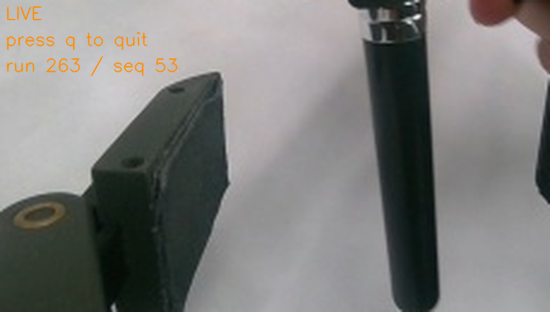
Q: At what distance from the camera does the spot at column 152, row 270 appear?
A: ~7.8 centimetres
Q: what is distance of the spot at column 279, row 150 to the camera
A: ~19.0 centimetres
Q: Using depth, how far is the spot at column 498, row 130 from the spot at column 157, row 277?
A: ~22.0 centimetres
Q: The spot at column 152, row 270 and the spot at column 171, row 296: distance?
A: ~0.6 centimetres
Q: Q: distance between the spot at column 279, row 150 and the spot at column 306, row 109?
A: ~2.4 centimetres
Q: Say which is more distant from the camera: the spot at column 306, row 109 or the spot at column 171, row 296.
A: the spot at column 306, row 109
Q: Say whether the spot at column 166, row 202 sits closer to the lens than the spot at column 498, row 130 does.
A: yes
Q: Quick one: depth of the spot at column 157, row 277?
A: ~7.9 centimetres
